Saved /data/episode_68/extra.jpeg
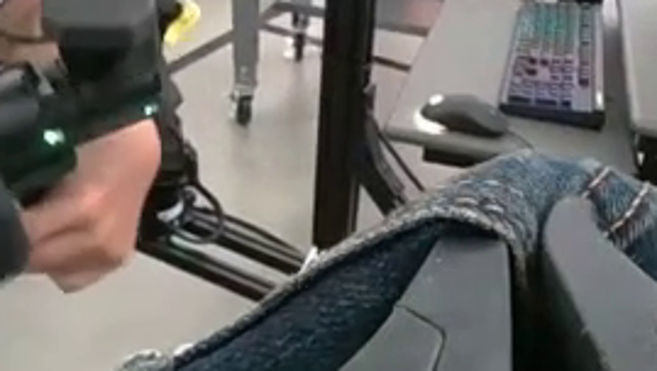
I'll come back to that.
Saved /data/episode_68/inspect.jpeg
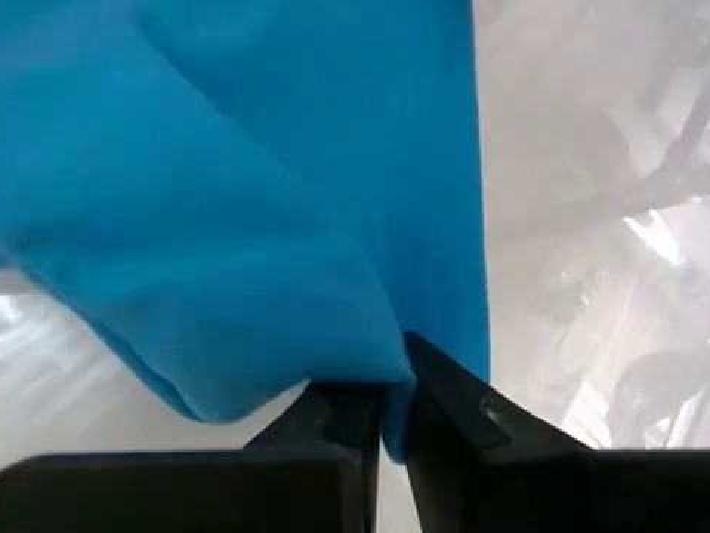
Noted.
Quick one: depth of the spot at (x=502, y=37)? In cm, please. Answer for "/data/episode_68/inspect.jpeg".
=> about 25.8 cm
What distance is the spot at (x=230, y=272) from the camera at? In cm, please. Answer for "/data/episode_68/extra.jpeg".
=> about 90.7 cm
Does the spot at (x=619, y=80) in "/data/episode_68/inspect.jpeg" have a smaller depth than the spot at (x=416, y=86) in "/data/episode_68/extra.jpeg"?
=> yes
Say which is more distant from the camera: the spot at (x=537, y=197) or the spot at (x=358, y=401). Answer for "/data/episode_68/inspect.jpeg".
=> the spot at (x=537, y=197)
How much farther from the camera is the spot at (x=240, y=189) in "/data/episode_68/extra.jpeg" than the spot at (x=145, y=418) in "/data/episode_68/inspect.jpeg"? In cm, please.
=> 226.9 cm
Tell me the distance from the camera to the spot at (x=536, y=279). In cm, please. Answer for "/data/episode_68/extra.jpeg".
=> about 8.9 cm
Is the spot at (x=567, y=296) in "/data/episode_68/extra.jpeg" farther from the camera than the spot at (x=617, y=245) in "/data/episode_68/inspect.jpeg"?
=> no
